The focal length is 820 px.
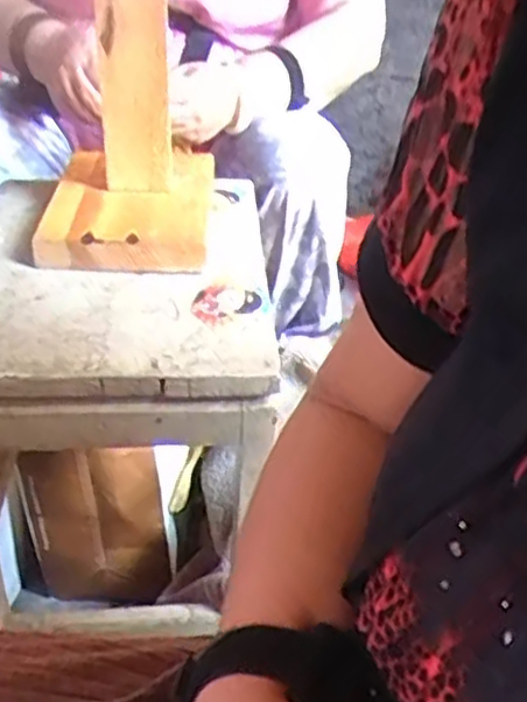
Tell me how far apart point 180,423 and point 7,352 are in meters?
0.13

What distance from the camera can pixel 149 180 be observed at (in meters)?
0.76

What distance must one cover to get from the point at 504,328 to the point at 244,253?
50.7 cm

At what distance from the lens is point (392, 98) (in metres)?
1.90

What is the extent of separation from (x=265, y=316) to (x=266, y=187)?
351 mm

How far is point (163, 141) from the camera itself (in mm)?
757

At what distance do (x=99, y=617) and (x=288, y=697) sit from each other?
51.0 centimetres

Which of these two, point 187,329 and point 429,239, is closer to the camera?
point 429,239

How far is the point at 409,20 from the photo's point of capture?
182.1 cm

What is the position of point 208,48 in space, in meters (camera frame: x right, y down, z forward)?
(-0.068, -0.369, 1.043)

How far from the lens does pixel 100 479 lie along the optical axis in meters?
0.83

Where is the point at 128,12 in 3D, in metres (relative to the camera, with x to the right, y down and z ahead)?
(-0.112, -0.279, 0.705)

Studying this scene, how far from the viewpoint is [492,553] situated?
8.15 inches

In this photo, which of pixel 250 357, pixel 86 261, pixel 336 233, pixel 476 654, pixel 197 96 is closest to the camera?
pixel 476 654

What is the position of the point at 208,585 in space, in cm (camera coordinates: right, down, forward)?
(-5.4, 23.1, 79.4)

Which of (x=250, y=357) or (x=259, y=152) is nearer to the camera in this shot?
(x=250, y=357)

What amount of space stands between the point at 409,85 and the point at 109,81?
1.34 metres

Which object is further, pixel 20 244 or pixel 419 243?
pixel 20 244

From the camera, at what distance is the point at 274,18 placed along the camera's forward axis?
1.04 meters

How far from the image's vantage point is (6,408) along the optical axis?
55.8 centimetres

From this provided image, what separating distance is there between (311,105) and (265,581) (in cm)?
80.1

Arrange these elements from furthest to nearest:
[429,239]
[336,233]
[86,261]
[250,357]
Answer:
[336,233], [86,261], [250,357], [429,239]

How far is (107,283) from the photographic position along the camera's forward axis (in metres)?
0.67
